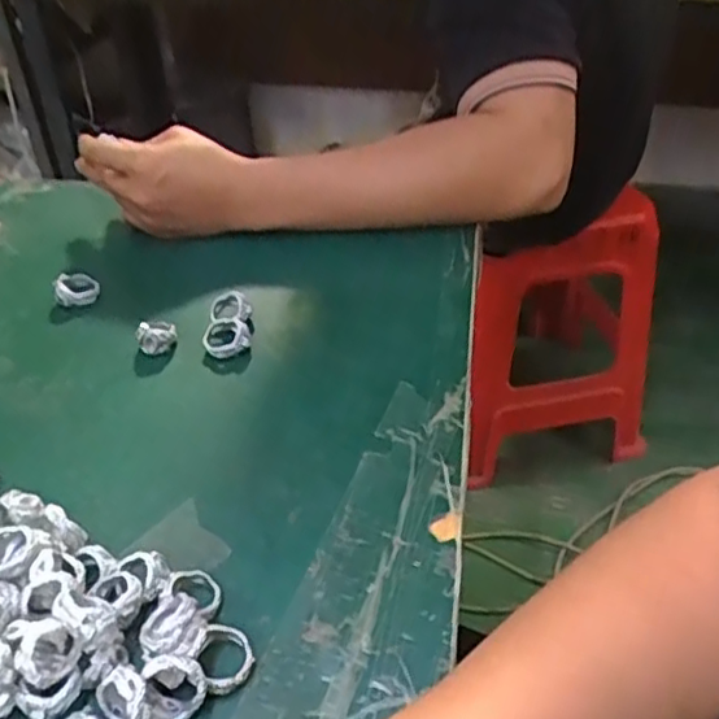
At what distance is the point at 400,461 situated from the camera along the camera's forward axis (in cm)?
42.3

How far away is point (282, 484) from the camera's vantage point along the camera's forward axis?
1.359 ft

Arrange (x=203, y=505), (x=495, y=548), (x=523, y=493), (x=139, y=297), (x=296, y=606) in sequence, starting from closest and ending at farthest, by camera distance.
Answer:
(x=296, y=606) < (x=203, y=505) < (x=139, y=297) < (x=495, y=548) < (x=523, y=493)

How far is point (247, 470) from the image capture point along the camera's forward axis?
16.59 inches

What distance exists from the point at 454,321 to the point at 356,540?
185 millimetres

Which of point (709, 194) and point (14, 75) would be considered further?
point (709, 194)

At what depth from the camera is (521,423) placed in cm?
131.0

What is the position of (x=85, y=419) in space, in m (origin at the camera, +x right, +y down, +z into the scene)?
(-0.163, 0.036, 0.452)

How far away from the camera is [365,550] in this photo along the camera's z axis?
1.239 feet

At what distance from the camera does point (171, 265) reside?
1.860 ft

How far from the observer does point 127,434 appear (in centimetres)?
44.1

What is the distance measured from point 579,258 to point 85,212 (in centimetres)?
78.7

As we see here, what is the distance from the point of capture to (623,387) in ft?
4.342

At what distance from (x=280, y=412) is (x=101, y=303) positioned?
17.4 centimetres

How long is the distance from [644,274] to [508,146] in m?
0.821

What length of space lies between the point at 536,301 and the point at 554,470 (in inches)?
12.90

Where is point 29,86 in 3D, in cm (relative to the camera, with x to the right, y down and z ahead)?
(-67.6, -55.9, 155.6)

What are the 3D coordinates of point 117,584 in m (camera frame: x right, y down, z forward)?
(-0.113, 0.105, 0.355)

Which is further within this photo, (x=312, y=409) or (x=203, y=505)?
(x=312, y=409)

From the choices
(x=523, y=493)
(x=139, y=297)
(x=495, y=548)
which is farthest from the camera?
(x=523, y=493)

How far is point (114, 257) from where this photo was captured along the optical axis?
22.82 inches

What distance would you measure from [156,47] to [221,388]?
149.8 centimetres
